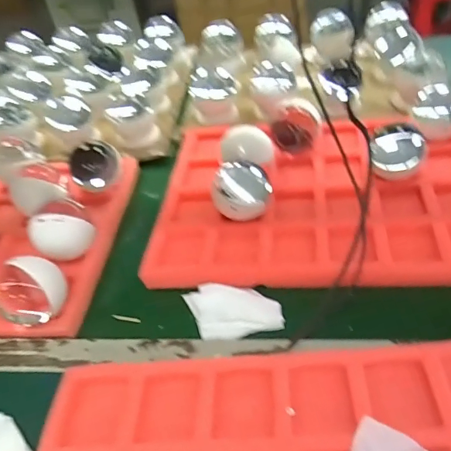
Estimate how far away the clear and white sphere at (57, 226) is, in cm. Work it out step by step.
Edges: (27, 230), (95, 230)
True size ≈ 8.8 cm
Size in pixels = 95 - 27 = 68 px
Focal length ≈ 440 px
Distance = focal length × true size / size in pixels = 440 × 8.8 / 68 = 56.9 cm
